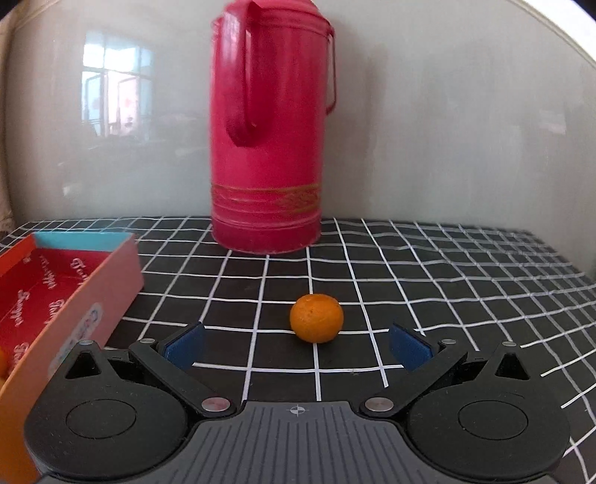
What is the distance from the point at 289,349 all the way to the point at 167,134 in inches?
15.07

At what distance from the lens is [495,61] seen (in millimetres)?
314

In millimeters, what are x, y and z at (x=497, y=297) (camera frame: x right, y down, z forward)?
(223, 46, 248)

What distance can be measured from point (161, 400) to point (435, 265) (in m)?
0.324

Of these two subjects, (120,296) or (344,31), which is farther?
(344,31)

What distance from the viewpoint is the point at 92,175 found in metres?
0.401

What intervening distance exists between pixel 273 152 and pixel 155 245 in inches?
7.52

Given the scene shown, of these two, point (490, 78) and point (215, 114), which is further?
point (490, 78)

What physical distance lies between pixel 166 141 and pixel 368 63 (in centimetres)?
34.1

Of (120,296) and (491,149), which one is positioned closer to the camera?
(120,296)

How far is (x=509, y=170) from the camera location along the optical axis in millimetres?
409

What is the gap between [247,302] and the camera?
0.238 meters

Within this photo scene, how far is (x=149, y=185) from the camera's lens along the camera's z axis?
418 millimetres

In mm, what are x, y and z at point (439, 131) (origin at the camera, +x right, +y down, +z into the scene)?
(238, -208, 386)

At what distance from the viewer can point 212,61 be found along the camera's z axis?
0.808 ft

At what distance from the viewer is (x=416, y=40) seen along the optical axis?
1.036 feet

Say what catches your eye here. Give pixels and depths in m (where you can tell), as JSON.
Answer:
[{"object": "red box", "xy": [63, 298]}, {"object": "tall red thermos", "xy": [268, 130], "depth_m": 0.257}, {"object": "small orange", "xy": [317, 323], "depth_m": 0.183}]

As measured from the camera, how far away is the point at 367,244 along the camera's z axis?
1.148ft
